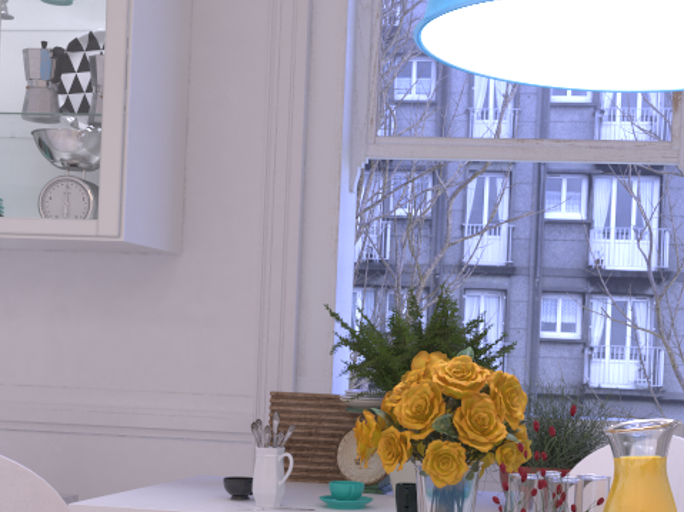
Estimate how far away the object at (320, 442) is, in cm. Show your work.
Edge pixels: (271, 409), (357, 410)
True size ≈ 22.9 cm
Size in pixels = √((357 - 271)² + (410 - 409)²) = 86 px
Focal length ≈ 1270 px
Distance from the camera = focal length · true size / size in pixels = 1270 · 22.9 / 86 = 338.2 cm
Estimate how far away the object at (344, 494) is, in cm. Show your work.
Edge pixels: (319, 498), (368, 498)
True size ≈ 10.9 cm
Size in pixels = 368 - 319 = 49 px
Distance from the camera = focal length · true size / size in pixels = 1270 · 10.9 / 49 = 282.5 cm
